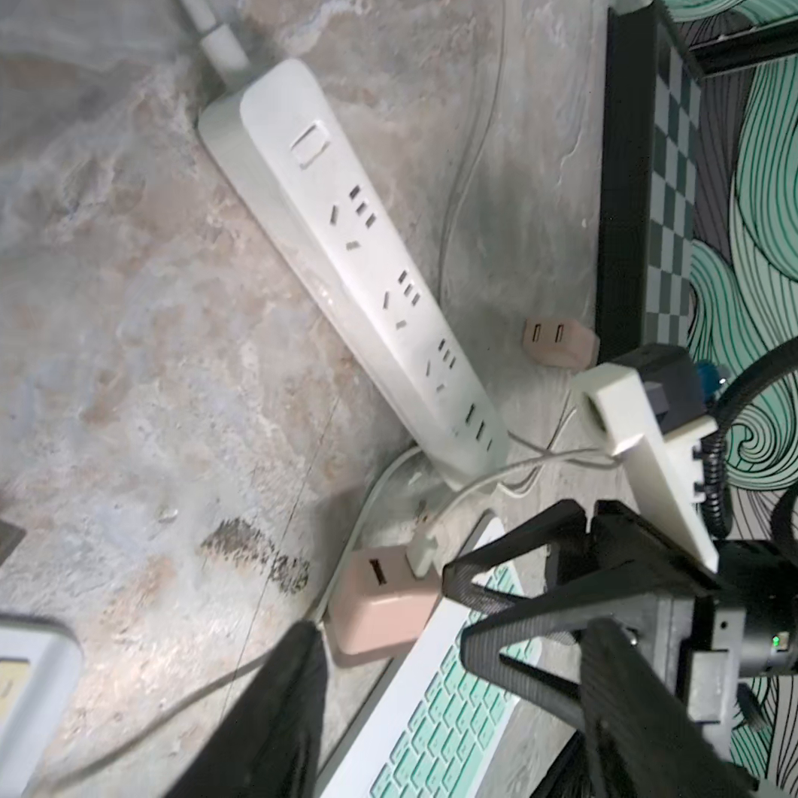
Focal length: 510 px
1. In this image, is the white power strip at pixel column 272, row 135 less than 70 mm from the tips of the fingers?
No
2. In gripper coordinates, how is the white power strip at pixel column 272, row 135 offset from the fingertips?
Left 61 mm; up 73 mm; forward 126 mm
